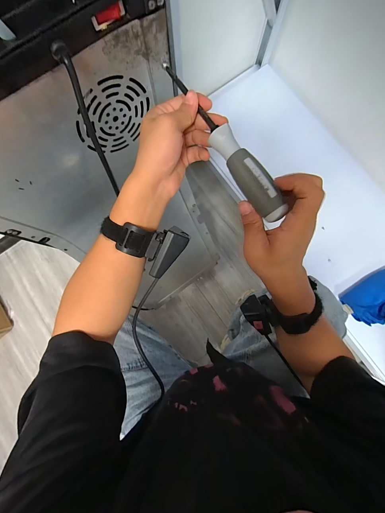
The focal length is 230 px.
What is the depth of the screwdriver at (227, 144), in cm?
24.6
